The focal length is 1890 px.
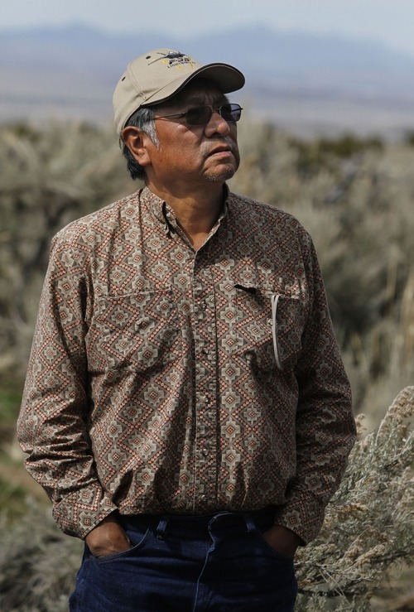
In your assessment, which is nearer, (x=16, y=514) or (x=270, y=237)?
(x=270, y=237)

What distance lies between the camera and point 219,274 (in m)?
4.95

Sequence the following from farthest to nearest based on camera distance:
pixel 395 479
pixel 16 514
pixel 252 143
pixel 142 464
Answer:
pixel 252 143 → pixel 16 514 → pixel 395 479 → pixel 142 464

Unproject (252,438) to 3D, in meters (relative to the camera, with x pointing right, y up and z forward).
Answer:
(0.12, -0.34, 4.78)

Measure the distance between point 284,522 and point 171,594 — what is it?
1.26 ft

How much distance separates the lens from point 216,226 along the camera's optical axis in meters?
5.05

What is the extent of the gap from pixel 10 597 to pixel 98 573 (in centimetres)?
417

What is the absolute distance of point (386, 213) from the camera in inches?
787

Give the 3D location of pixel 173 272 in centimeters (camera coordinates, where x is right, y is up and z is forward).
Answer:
(-9, 9, 491)

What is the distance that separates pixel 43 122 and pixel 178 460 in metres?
20.5

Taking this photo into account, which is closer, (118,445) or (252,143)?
(118,445)

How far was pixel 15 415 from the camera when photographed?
14.0 metres

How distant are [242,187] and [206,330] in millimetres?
9192

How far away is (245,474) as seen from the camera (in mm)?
4750

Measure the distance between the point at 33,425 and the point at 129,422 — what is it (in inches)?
11.5

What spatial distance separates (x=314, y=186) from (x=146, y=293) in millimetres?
15165

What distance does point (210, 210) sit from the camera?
513 cm

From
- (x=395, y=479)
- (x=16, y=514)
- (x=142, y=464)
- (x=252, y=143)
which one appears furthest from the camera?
(x=252, y=143)

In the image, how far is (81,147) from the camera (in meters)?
20.2

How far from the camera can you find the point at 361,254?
18.2 meters

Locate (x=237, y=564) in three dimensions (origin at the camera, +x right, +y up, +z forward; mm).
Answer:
(78, -666, 4864)

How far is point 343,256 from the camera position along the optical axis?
684 inches

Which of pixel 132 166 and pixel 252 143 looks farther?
pixel 252 143
